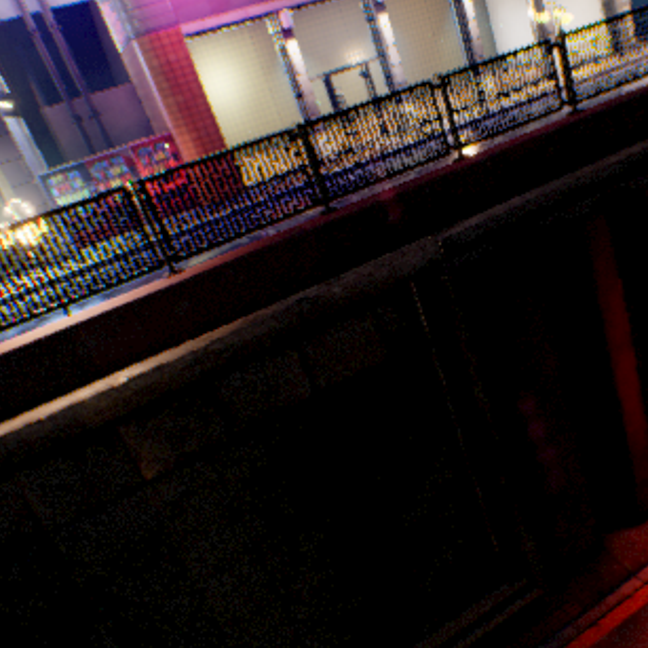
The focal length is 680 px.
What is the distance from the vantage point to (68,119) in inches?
879

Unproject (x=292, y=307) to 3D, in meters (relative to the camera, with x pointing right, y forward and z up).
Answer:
(-0.34, 9.16, 0.24)

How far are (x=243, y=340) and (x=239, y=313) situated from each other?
463 mm

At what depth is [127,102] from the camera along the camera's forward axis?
74.3ft

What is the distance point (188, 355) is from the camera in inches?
351

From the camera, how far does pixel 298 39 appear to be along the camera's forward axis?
85.2 ft

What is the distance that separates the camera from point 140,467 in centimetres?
935

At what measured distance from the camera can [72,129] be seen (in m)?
22.4

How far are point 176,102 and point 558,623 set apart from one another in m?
15.2

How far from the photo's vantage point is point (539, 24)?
21.0 meters

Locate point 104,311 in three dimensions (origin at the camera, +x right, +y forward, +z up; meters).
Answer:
(-2.56, 8.90, 0.18)

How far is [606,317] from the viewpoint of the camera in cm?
1010

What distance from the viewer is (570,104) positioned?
34.7 feet

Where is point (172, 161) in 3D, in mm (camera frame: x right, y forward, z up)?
(-3944, 19408, 4483)
